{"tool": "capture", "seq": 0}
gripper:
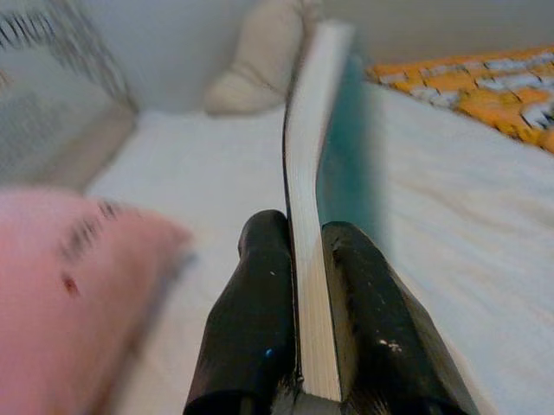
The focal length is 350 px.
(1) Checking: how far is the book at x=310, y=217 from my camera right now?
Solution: Around 8.9 cm.
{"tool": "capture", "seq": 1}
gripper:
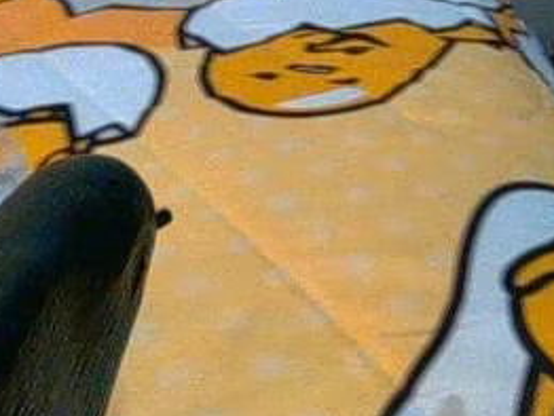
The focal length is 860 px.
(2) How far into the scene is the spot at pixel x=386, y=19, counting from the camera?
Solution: Around 50.1 cm.
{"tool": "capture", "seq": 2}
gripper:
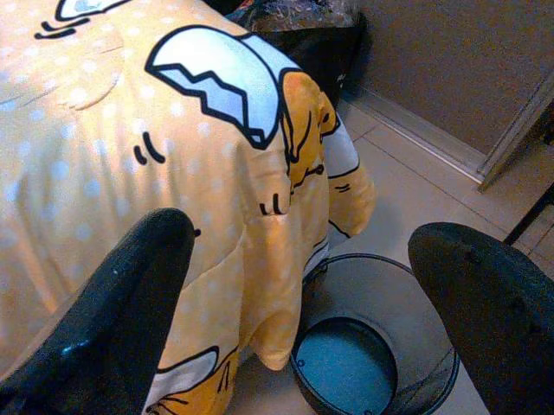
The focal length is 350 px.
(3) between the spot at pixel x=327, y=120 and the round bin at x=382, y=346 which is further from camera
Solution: The round bin at x=382, y=346.
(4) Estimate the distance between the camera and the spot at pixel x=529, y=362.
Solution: Around 6.4 cm.
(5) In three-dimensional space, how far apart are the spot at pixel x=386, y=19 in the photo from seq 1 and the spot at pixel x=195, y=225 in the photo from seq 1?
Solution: Around 21.8 cm.
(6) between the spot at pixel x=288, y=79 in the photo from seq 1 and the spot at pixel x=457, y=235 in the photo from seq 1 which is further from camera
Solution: The spot at pixel x=288, y=79 in the photo from seq 1.
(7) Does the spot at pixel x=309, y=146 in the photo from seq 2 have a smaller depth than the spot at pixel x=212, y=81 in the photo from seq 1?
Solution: Yes.
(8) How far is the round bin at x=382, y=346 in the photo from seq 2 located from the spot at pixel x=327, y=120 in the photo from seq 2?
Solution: Around 48.8 cm.
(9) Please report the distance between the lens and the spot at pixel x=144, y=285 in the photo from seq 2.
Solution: Around 6.8 cm.
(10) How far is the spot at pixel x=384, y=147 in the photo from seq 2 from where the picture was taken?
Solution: Around 104.9 cm.
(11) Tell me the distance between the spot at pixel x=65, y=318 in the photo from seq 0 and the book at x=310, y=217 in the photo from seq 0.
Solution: Around 18.9 cm.
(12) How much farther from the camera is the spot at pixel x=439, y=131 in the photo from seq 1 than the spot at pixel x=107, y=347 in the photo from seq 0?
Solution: 16.5 cm.
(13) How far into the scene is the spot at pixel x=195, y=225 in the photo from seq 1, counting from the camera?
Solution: Around 34.5 cm.
